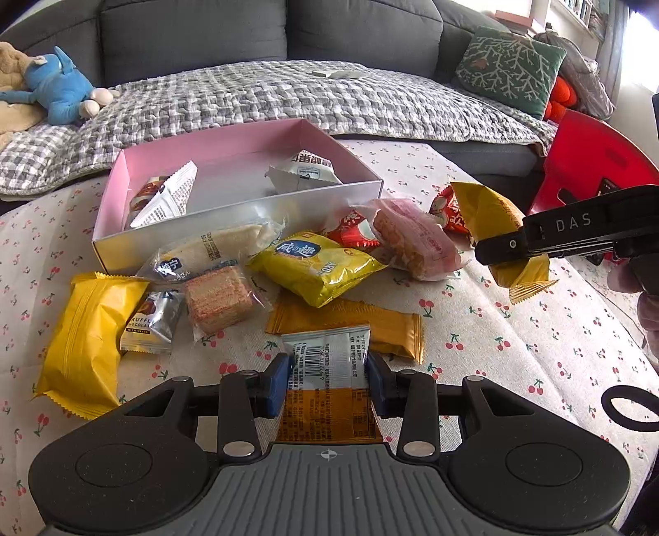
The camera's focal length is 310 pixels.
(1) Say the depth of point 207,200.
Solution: ~11.6 inches
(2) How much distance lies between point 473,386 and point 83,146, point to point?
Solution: ~21.0 inches
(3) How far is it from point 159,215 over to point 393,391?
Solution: ~8.3 inches
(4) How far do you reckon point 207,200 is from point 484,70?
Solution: ~43.5 inches
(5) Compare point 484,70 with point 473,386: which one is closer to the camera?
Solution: point 473,386
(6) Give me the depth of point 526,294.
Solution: ~7.2 inches
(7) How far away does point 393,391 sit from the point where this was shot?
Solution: ~3.9 inches
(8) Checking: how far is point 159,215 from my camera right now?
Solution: ~8.2 inches
